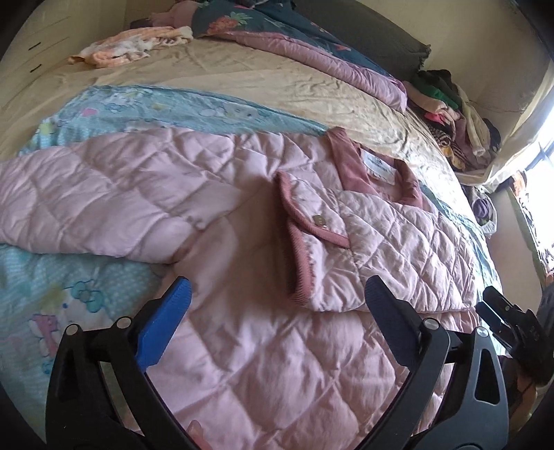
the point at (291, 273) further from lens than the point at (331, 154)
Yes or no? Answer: No
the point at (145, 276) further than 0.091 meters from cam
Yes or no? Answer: Yes
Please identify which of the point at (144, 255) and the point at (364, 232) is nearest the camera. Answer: The point at (144, 255)
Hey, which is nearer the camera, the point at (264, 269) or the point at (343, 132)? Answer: The point at (264, 269)
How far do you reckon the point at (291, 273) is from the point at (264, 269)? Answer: 0.026 meters
